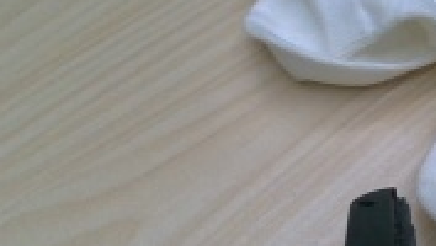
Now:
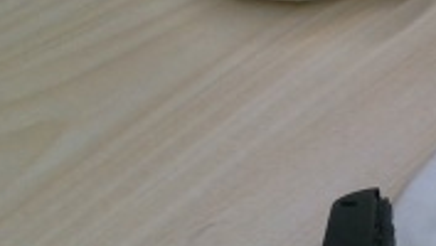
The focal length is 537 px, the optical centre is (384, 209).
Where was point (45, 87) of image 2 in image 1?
[119, 183]
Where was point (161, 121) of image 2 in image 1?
[232, 217]
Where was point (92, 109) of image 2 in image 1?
[165, 205]
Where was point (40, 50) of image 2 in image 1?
[114, 144]
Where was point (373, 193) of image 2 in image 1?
on the gripper
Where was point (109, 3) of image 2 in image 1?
[177, 93]
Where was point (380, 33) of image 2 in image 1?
out of view
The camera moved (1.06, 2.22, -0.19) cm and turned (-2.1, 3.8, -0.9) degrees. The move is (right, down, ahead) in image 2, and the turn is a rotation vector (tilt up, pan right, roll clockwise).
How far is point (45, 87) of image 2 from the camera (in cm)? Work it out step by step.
In image 1: (119, 183)
Lens distortion: small
Corrected for the turn = (119, 183) rotated by (2.1, -3.8, 0.9) degrees = (73, 157)
Shift in y = 157 - 87 = 70 px
Pixels from centre = 157 - 209 = -52 px
Depth = (focal length * move down - pixels from centre * move ahead) / shift = (537 * 2.22 - (-52) * (-0.19)) / 70 = (1192.14 - 9.88) / 70 = 1182.26 / 70 = 16.9 cm
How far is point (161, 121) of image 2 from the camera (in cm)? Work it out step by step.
In image 1: (232, 217)
Lens distortion: small
Corrected for the turn = (232, 217) rotated by (2.1, -3.8, 0.9) degrees = (193, 195)
Shift in y = 195 - 121 = 74 px
Pixels from centre = 195 - 209 = -14 px
Depth = (focal length * move down - pixels from centre * move ahead) / shift = (537 * 2.22 - (-14) * (-0.19)) / 74 = (1192.14 - 2.66) / 74 = 1189.48 / 74 = 16.1 cm
